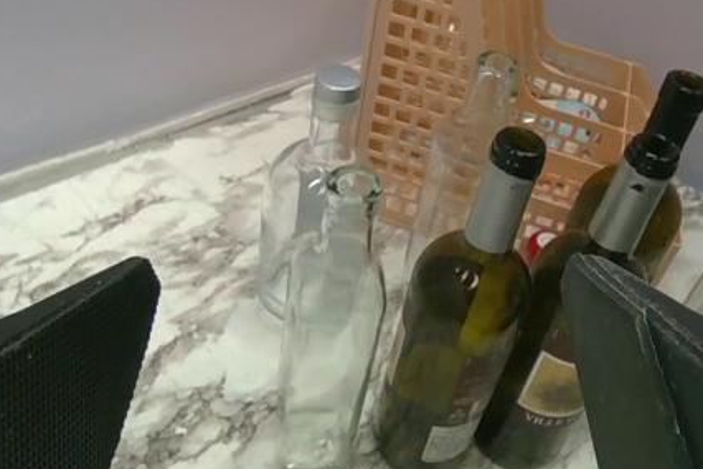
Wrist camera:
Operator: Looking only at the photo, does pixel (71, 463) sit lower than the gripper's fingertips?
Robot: yes
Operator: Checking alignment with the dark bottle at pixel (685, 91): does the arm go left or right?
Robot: right
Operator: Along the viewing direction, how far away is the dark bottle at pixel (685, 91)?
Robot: 0.439 metres
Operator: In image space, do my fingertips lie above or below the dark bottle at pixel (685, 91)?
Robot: below
